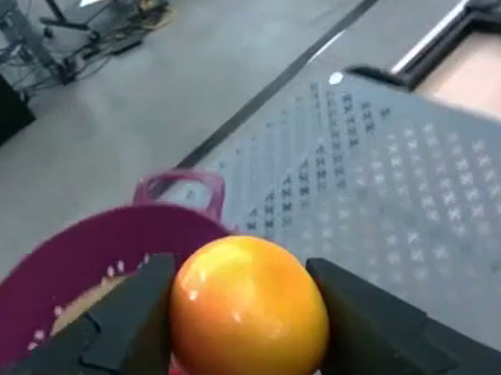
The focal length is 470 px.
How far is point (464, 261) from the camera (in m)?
0.226
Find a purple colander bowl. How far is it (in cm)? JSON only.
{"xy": [42, 309], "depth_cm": 24.3}
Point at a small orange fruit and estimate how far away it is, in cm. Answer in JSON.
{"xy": [248, 317], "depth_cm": 7.6}
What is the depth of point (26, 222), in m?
2.145
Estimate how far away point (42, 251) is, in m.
0.240
